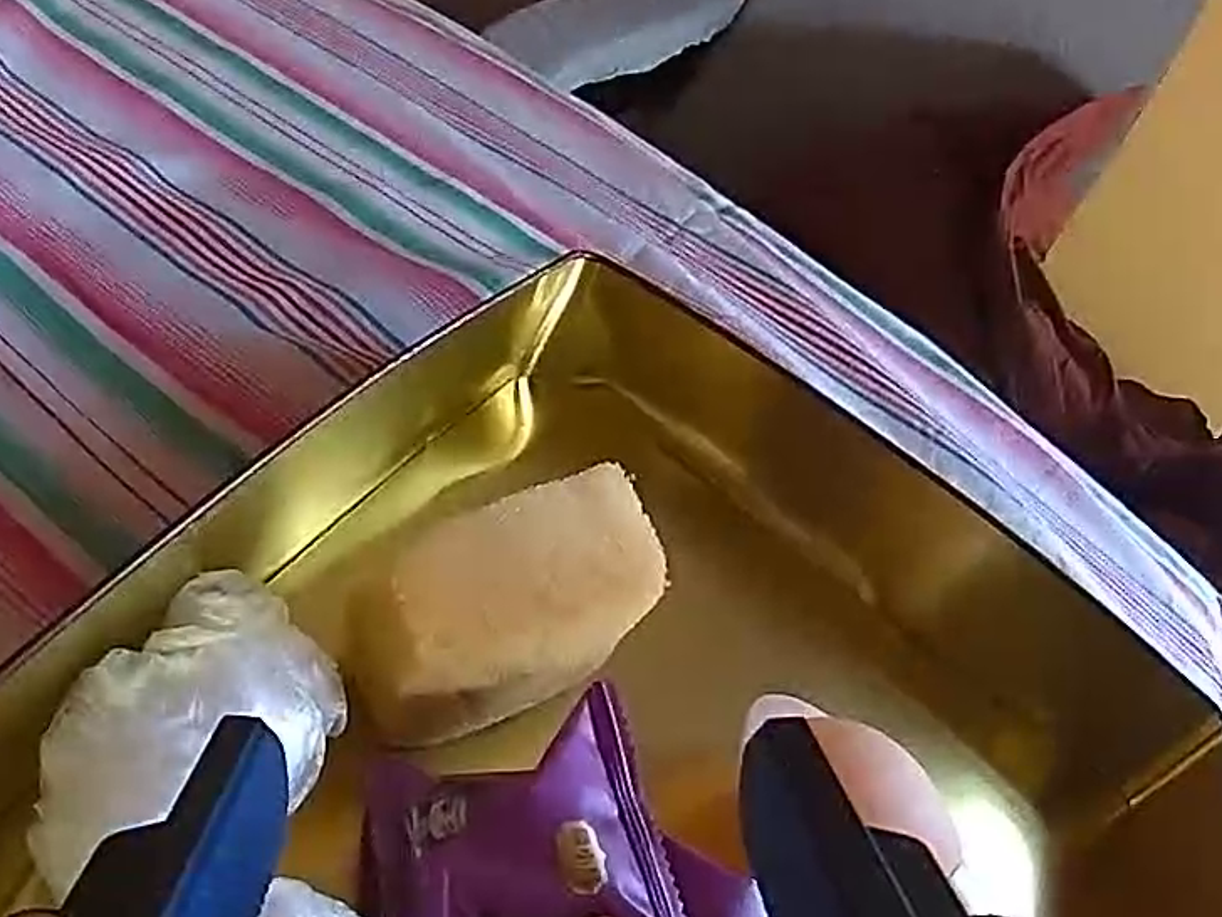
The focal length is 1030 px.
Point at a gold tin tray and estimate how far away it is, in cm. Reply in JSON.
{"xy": [836, 573], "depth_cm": 32.9}
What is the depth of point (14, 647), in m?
0.209
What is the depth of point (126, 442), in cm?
26.2
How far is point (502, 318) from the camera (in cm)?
29.0
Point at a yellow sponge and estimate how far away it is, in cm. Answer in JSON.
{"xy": [501, 603], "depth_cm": 20.4}
